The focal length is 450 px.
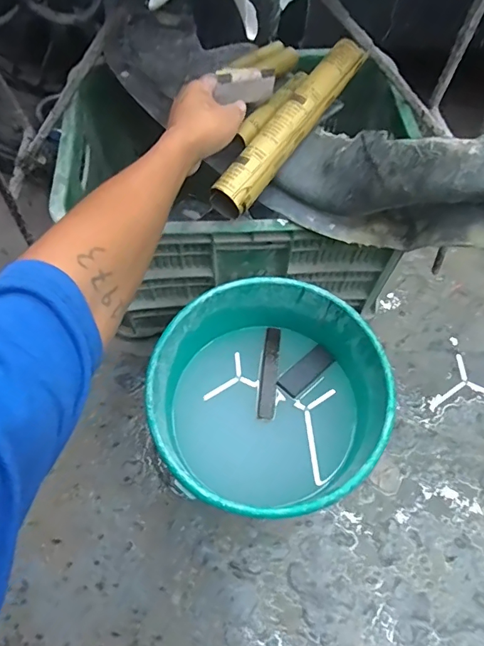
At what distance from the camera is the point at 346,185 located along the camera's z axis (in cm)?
50.2

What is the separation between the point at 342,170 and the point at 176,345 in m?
0.280

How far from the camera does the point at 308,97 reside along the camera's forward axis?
0.544 meters

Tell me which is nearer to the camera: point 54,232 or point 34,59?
point 54,232

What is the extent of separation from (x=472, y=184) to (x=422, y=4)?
61.8 centimetres

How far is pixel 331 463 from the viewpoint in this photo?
1.939 ft

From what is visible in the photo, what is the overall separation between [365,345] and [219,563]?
0.374 meters

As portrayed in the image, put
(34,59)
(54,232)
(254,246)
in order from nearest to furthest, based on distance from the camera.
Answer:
(54,232), (254,246), (34,59)

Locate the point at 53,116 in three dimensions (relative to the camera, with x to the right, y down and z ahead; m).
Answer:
(-0.268, -0.294, 0.645)

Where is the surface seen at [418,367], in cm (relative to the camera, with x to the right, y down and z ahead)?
(30.1, 7.5, 77.2)

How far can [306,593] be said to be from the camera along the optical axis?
24.67 inches

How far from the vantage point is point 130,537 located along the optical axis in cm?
65.6

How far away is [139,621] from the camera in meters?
0.611

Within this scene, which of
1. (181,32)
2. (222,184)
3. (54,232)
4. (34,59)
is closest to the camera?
(54,232)

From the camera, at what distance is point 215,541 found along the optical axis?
654 millimetres

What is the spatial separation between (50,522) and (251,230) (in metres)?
0.514

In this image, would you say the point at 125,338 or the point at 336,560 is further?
the point at 125,338

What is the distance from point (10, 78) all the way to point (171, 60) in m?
0.386

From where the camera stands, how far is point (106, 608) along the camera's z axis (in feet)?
2.023

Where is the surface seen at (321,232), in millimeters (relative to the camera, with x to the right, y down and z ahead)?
(94, -108, 538)

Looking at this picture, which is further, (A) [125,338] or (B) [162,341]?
(A) [125,338]

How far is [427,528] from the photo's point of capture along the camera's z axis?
0.669 m

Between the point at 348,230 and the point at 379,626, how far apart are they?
1.724 feet
